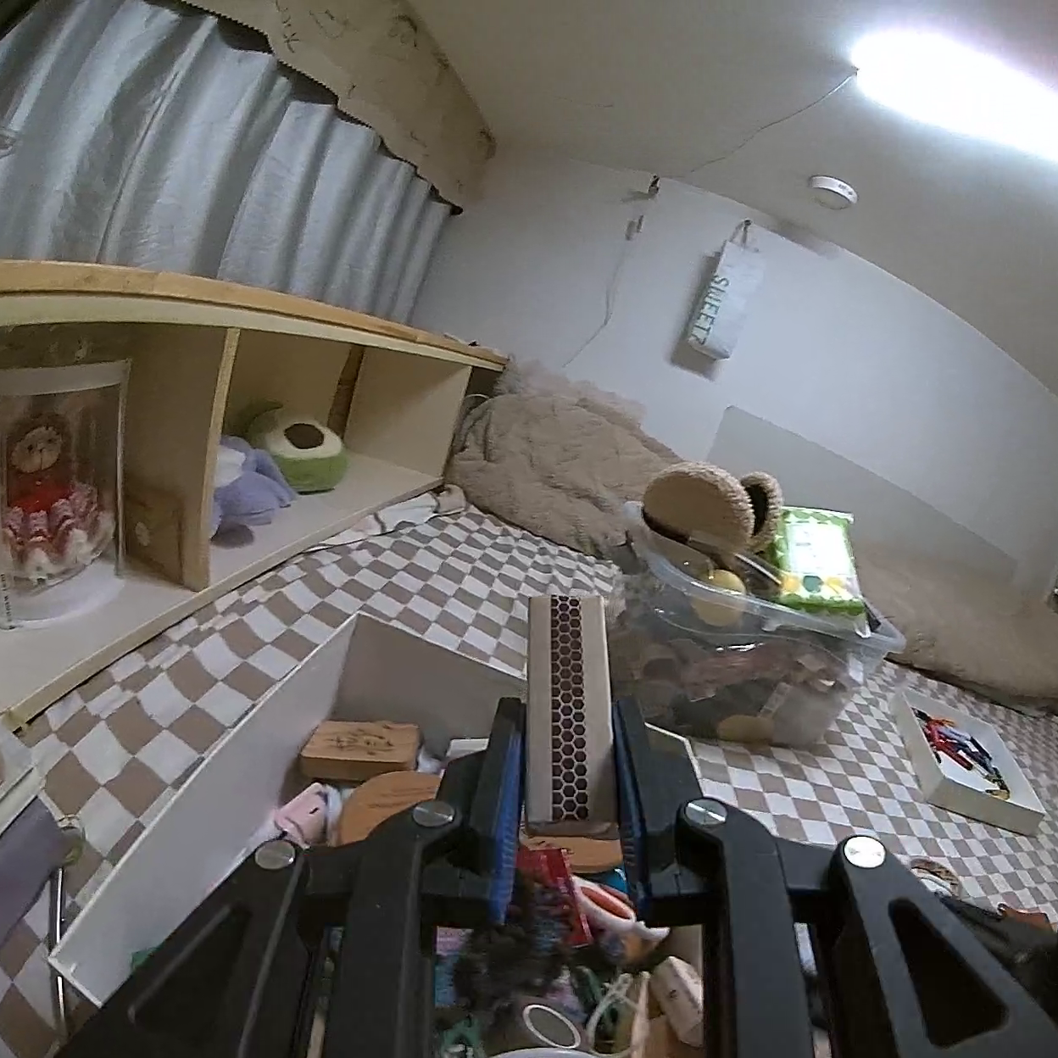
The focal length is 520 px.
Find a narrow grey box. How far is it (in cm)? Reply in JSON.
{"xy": [565, 637], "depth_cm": 12.5}
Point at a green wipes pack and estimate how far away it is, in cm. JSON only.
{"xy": [815, 560], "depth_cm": 56.0}
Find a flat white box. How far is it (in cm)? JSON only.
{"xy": [967, 755], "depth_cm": 71.2}
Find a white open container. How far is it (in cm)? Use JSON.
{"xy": [230, 764], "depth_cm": 19.8}
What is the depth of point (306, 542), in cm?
61.4
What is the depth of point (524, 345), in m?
1.272
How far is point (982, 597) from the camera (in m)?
1.150
